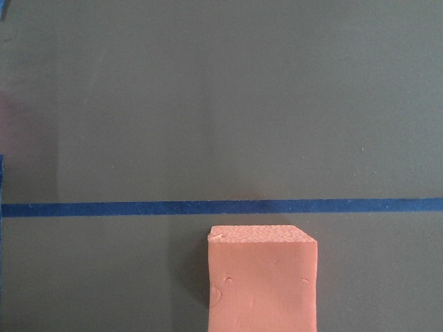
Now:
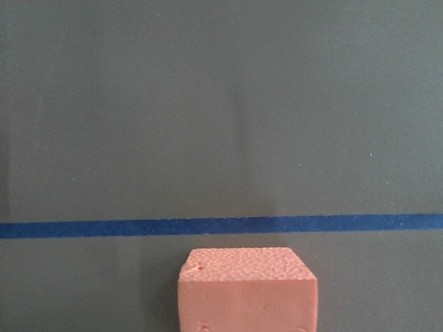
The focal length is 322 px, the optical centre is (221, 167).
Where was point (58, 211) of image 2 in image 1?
[100, 194]
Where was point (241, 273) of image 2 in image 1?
[257, 238]
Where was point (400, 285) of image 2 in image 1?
[385, 258]
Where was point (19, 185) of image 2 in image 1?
[66, 171]
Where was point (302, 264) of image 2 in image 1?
[304, 234]
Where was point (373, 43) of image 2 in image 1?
[365, 56]
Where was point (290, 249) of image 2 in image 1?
[294, 226]
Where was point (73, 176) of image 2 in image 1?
[112, 164]
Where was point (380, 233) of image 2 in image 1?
[369, 214]
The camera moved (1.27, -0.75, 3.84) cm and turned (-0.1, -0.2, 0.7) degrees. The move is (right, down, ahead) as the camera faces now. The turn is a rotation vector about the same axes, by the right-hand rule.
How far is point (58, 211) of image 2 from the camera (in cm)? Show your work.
Same point in image 1: (100, 194)
Lens distortion: small
Without the rotation = (100, 194) rotated by (0.1, 0.2, -0.7) degrees = (102, 195)
Disparity in x = 102 - 58 = 44 px
Pixels from centre = 102 - 221 = -119 px
Depth = (focal length * move right - pixels from centre * move ahead) / disparity = (322 * 1.27 - (-119) * 3.84) / 44 = (408.94 - (-456.96)) / 44 = 865.9 / 44 = 19.7 cm
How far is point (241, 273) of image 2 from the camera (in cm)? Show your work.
Same point in image 1: (257, 238)
Lens distortion: small
Without the rotation = (257, 238) rotated by (0.1, 0.2, -0.7) degrees = (259, 237)
Disparity in y = 237 - 273 = -36 px
Pixels from centre = 237 - 167 = 70 px
Depth = (focal length * move down - pixels from centre * move ahead) / disparity = (322 * (-0.75) - 70 * 3.84) / (-36) = (-241.5 - 268.8) / (-36) = -510.3 / (-36) = 14.2 cm
